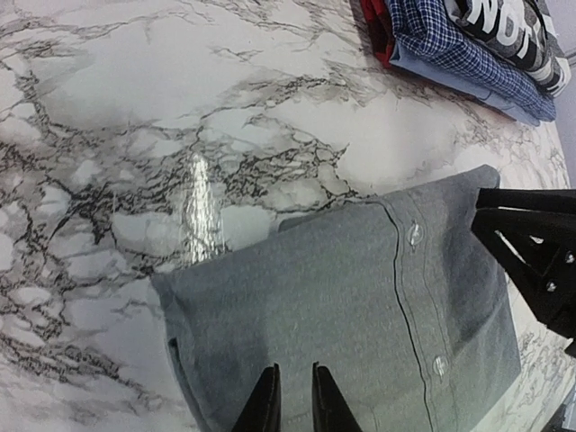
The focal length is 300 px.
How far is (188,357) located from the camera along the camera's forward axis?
0.12 meters

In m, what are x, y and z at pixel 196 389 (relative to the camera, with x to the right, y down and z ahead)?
(-0.043, 0.073, 0.115)

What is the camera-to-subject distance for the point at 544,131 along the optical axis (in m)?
0.41

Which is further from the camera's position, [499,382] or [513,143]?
[513,143]

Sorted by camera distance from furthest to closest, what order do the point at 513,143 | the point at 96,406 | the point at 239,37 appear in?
1. the point at 513,143
2. the point at 239,37
3. the point at 96,406

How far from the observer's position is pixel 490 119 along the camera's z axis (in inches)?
12.11

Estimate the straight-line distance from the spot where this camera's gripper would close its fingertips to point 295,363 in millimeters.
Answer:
45

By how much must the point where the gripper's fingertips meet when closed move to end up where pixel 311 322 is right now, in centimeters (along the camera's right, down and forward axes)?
(0.8, -0.4, 4.9)

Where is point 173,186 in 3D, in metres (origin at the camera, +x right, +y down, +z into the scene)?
(-0.065, -0.019, 0.154)

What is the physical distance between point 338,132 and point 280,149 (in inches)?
1.88

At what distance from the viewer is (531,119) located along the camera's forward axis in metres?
0.29

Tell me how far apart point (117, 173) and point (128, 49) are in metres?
0.08

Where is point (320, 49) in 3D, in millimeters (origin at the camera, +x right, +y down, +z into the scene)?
(21, -133, 209)

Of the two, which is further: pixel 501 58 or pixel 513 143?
pixel 513 143

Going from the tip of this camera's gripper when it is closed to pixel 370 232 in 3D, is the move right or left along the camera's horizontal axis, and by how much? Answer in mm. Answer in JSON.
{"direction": "right", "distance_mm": 39}

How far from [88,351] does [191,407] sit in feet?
0.21

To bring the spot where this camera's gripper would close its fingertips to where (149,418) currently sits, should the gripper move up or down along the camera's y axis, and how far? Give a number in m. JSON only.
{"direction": "down", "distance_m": 0.054}

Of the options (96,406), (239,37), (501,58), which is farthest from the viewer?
(501,58)

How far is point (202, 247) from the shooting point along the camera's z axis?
0.512 ft

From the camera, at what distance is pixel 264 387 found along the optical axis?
77 millimetres

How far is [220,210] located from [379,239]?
0.287 ft

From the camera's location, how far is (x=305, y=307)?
0.463ft

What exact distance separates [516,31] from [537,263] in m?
0.19

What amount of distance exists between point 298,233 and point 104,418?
0.15 m

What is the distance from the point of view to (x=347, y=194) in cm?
19.8

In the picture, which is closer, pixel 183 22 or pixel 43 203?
pixel 43 203

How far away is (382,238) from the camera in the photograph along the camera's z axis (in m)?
0.16
